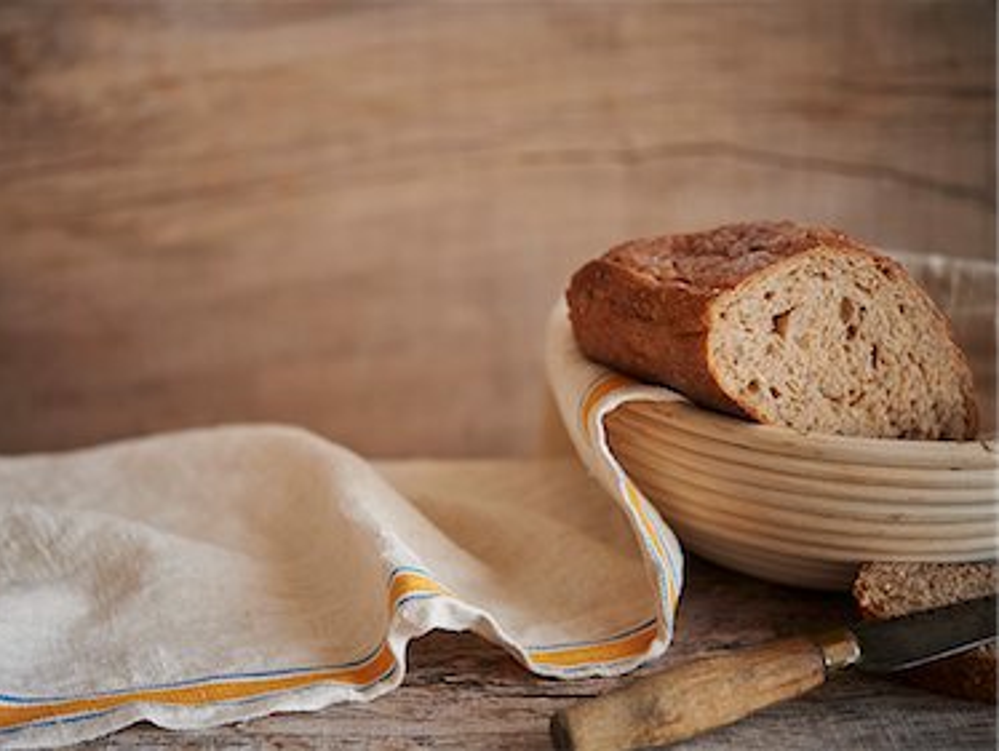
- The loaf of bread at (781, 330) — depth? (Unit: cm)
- around 71.8 cm
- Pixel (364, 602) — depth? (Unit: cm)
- around 72.8 cm
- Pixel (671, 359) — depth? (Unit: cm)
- around 72.2 cm
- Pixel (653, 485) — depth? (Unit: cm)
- around 75.2 cm
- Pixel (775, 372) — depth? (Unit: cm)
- around 71.6 cm
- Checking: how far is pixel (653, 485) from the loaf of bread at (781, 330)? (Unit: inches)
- around 3.5 in
